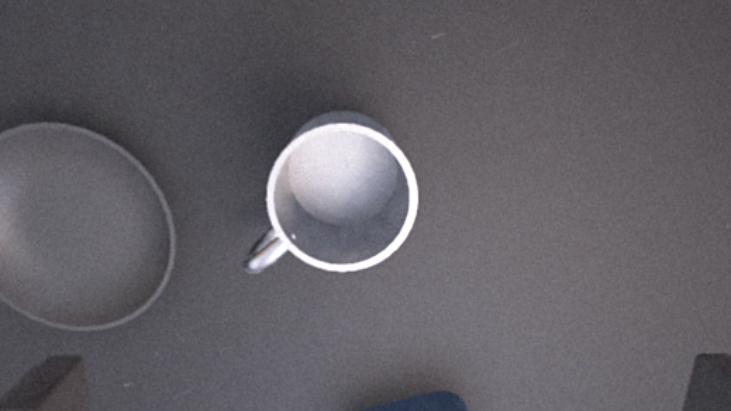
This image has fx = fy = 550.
**Left or right: where is the bowl near (65,227) relative to the jaws?
A. right
B. left**
B

**does the gripper need to shift left to line up with pixel (292,31)
A. No
B. Yes**
B

**Range to the mug near (337,196)?
A. 16.1 centimetres
B. 77.0 centimetres
C. 35.2 centimetres
D. 168.5 centimetres**
C

**I'd like the distance from the camera to the bowl near (65,227).
A. 35.8 centimetres
B. 20.1 centimetres
C. 6.3 centimetres
D. 11.3 centimetres**
A

**Along the gripper's pointing direction, how far is the fingertip plane from pixel (292,31)?
A. 3.7 centimetres
B. 26.3 centimetres
C. 7.1 centimetres
D. 13.7 centimetres**
B

